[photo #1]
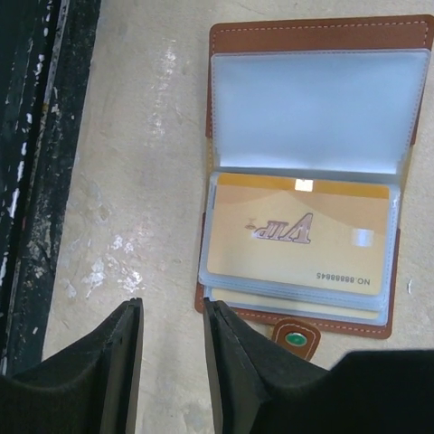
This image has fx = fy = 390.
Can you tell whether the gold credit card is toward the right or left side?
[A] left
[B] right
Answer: B
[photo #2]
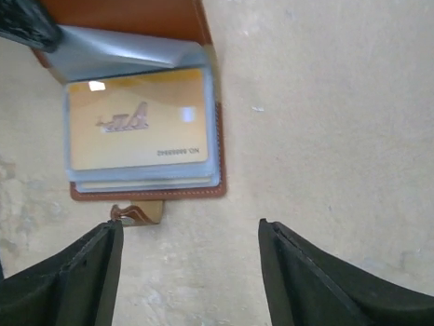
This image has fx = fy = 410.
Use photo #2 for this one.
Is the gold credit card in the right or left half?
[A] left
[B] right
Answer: A
